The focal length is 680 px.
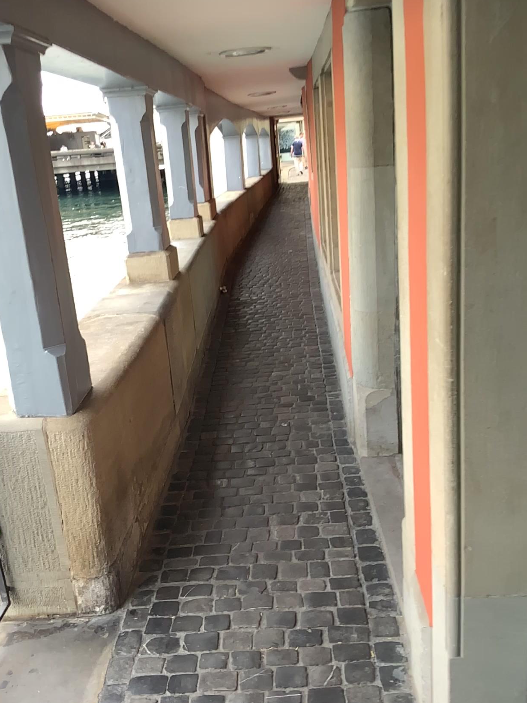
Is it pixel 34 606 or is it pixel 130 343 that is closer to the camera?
pixel 34 606

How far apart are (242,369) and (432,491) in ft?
10.3

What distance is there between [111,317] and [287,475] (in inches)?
44.7

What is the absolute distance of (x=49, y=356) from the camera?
2.16 m

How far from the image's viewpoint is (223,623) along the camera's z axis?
2283 mm

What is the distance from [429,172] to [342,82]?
174 cm

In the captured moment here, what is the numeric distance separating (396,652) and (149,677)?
0.76 metres

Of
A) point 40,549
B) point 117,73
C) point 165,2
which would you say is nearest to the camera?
point 40,549

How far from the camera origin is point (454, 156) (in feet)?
4.00

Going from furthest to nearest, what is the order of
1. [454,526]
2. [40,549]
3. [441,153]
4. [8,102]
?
[40,549], [8,102], [454,526], [441,153]

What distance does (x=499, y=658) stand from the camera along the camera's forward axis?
1.53 meters

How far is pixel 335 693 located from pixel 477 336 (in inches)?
47.8

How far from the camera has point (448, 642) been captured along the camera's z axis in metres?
1.56

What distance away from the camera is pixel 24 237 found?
2046 mm

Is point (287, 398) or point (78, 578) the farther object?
point (287, 398)

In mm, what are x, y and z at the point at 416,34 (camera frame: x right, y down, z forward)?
(293, -608, 1323)

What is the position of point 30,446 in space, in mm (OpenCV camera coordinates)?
(-760, 309, 2210)

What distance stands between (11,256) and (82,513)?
896mm

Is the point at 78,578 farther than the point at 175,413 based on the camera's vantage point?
No

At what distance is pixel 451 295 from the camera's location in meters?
1.29

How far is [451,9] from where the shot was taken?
1.16m

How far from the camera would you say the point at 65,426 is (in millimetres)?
2201

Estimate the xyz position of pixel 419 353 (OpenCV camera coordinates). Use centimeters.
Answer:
(38, 0, 169)
